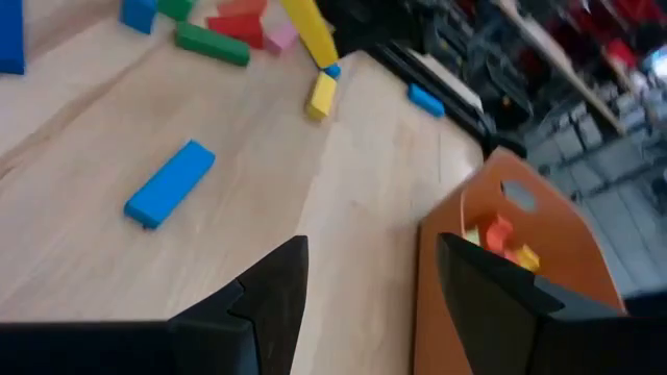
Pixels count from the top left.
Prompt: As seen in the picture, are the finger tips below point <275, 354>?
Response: no

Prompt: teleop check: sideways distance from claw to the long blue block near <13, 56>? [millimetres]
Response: left: 227 millimetres

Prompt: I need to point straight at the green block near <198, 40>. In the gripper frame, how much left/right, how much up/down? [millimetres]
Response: left: 146 millimetres and up: 77 millimetres

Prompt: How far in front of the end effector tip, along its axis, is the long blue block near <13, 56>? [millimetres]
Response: 145 millimetres

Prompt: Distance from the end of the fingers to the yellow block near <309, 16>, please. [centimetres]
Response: 17 centimetres

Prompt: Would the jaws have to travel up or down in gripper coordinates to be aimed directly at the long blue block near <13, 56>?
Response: up

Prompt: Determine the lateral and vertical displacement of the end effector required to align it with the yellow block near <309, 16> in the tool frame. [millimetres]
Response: left: 28 millimetres and up: 84 millimetres

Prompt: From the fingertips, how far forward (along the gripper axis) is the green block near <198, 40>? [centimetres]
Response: 26 centimetres

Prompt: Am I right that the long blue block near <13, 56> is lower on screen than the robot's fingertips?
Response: no

